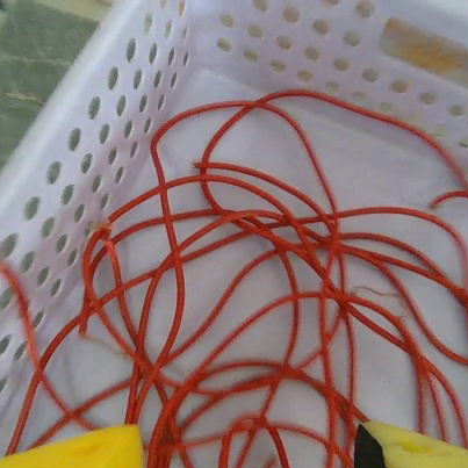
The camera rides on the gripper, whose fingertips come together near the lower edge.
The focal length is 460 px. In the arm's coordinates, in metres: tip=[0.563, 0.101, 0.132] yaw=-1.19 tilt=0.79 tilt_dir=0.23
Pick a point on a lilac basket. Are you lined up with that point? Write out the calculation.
Lilac basket: at (44, 232)
Spot straight below the gripper: (208, 443)
Gap right in the image ≈ -0.063 m
Gap up in the image ≈ 0.072 m
Image right, in the arm's axes = (cos(yaw), sin(yaw)) = (cos(-1.19), sin(-1.19)) = (0.372, -0.928)
Image up, in the arm's axes = (-sin(yaw), cos(yaw)) = (0.928, 0.372)
Move = gap right × image right + gap up × image up = -0.063 × (0.372, -0.928) + 0.072 × (0.928, 0.372) = (0.043, 0.085) m
New position = tip + move = (0.563, 0.101) + (0.043, 0.085) = (0.606, 0.186) m
Length of the move = √(0.043² + 0.085²) = 0.095 m
Lined up (within 0.02 m)? 0.095 ≥ 0.02, so no
